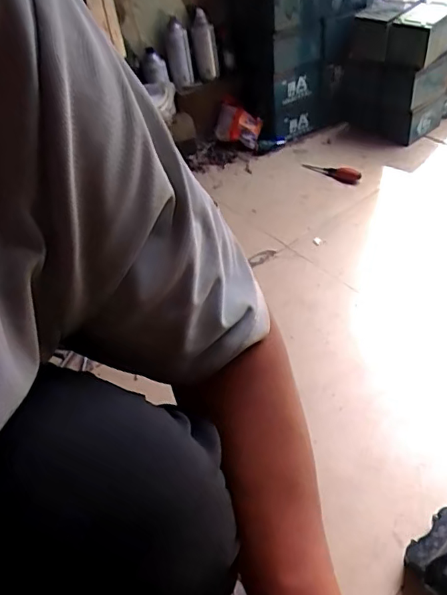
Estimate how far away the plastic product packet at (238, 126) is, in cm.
145.0
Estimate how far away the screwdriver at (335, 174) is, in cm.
133.9
